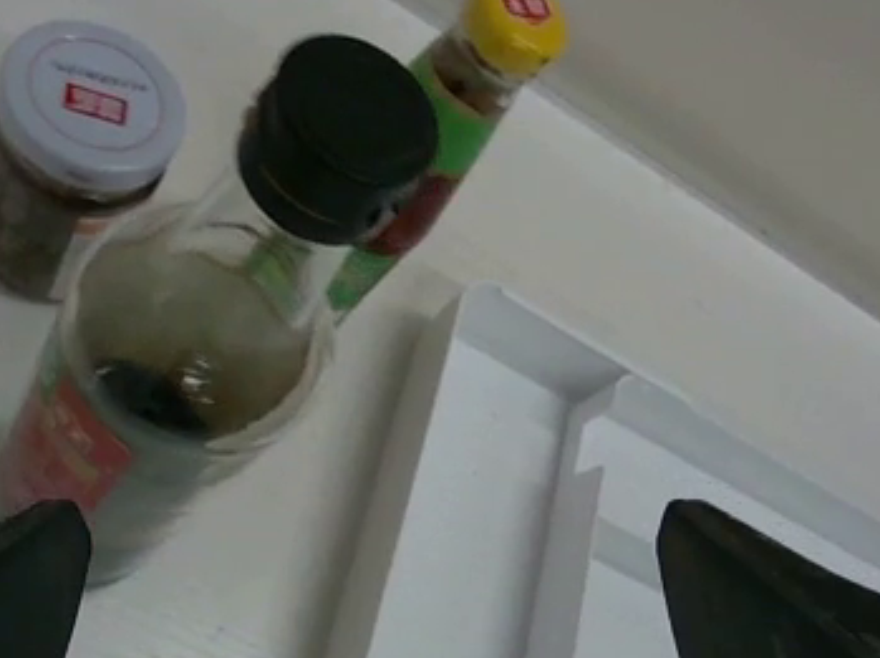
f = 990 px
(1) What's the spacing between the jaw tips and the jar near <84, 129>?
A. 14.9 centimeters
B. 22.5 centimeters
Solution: B
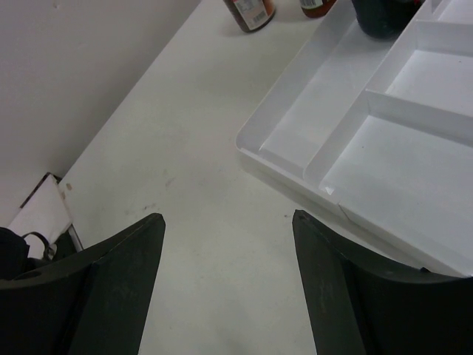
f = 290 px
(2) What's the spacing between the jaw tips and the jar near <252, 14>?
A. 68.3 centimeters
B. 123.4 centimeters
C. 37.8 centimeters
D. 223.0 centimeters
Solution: C
